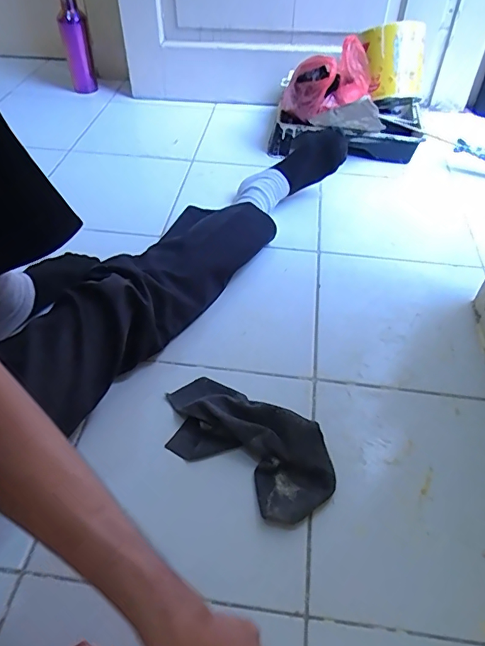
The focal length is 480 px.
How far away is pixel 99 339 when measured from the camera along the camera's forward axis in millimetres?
581

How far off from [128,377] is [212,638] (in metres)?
0.389

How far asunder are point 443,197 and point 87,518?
1125mm

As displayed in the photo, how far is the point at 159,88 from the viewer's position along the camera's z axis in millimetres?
1284

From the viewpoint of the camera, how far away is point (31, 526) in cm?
35.7

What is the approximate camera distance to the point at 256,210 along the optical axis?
2.873 feet

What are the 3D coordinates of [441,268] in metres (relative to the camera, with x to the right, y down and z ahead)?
(0.362, -0.099, 0.866)

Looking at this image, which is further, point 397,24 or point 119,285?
point 397,24

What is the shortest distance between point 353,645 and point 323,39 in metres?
1.253

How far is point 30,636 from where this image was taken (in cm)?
46.6

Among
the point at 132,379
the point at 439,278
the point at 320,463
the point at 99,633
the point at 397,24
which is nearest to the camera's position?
the point at 99,633

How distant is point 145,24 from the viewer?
47.13 inches

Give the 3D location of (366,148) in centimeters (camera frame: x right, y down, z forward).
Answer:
(28.6, -40.4, 109.7)

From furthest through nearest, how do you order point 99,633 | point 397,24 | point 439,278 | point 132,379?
point 397,24, point 439,278, point 132,379, point 99,633

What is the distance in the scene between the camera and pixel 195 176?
42.03 inches

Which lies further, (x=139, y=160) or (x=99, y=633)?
(x=139, y=160)

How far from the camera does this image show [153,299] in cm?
63.7

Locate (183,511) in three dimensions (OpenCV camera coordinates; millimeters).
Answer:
(-69, 221, 556)

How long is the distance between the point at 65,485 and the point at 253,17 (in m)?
1.218

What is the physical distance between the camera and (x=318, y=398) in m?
0.658

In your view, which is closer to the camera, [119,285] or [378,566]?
[378,566]

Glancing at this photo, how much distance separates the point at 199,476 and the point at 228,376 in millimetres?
151

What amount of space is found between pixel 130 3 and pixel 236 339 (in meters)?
0.955
